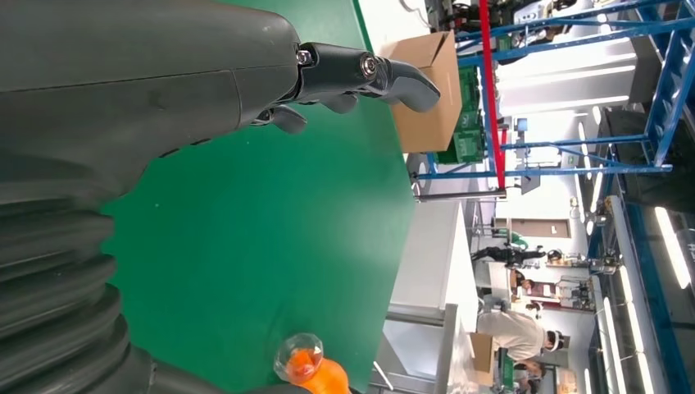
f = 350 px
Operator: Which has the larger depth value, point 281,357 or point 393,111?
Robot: point 393,111
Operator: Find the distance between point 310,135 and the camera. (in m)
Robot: about 0.521 meters
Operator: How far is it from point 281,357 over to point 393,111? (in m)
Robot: about 0.577 meters
